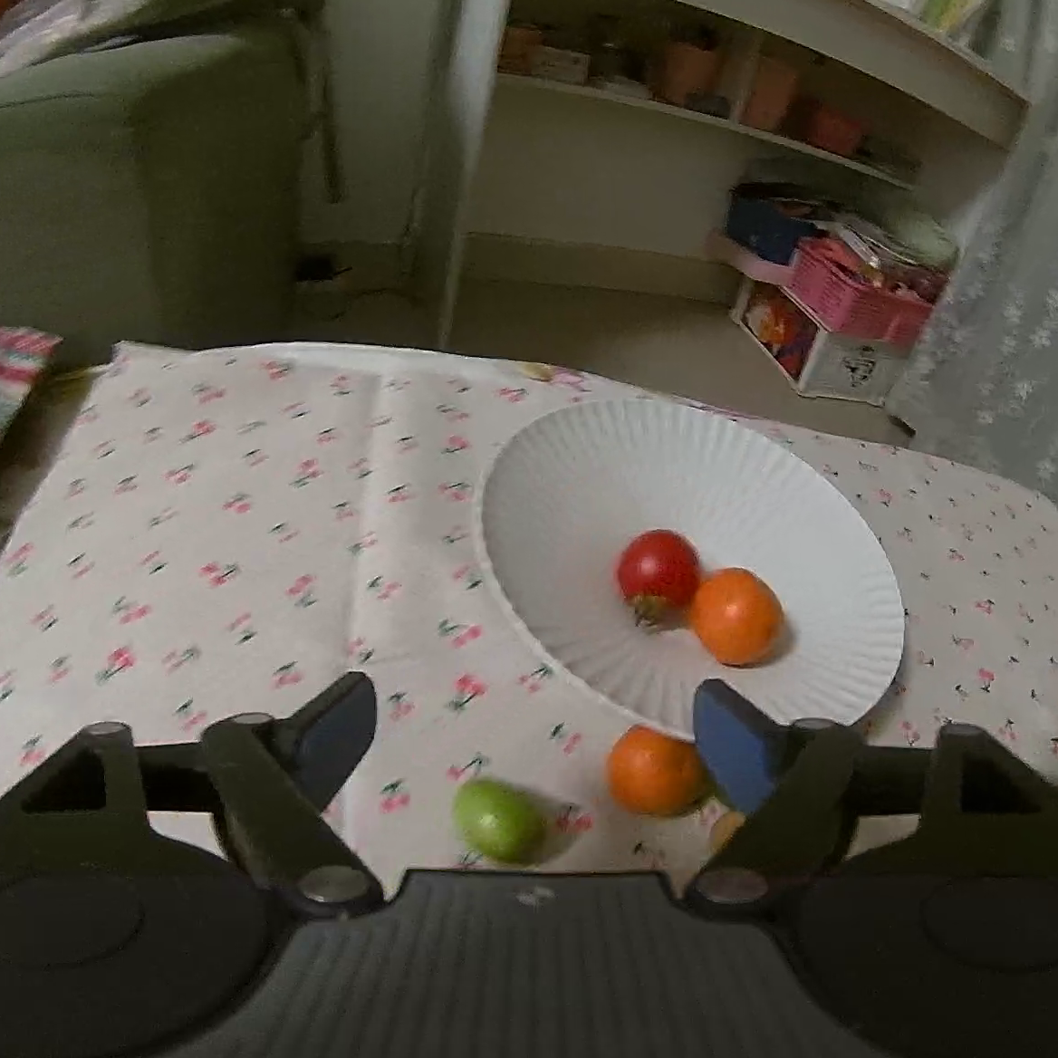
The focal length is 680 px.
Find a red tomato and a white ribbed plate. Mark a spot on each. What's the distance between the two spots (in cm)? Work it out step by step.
Red tomato: at (657, 568), depth ≈ 29.1 cm
White ribbed plate: at (556, 493), depth ≈ 32.4 cm
Gap in the image plane ≈ 5.5 cm
Depth gap = 32.4 − 29.1 = 3.3 cm
Straight-line distance = √(gap in the image plane² + depth gap²) = √(5.5² + 3.3²) = 6.4 cm
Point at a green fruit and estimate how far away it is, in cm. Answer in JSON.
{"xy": [497, 818], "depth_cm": 21.3}
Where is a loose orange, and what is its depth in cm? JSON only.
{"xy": [654, 769], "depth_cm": 23.1}
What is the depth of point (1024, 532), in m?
0.445
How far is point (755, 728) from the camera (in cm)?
11.2
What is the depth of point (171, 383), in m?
0.358
